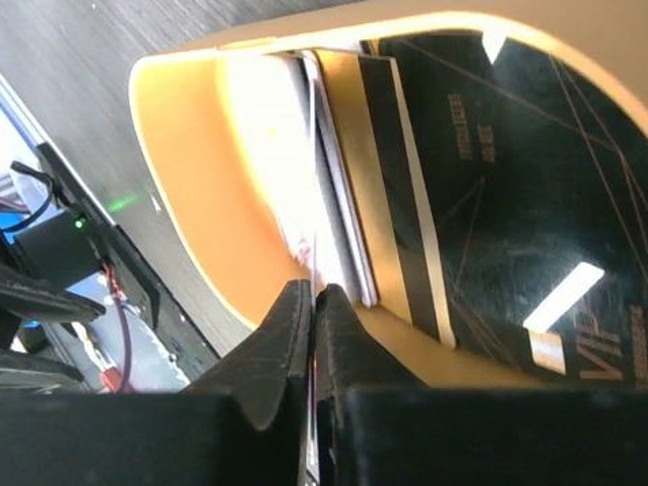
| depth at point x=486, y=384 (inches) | 6.2 |
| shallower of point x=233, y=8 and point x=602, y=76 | point x=602, y=76 |
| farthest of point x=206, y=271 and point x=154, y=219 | point x=154, y=219 |
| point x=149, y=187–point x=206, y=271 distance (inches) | 6.6 |
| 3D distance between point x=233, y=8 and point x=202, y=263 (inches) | 3.7 |
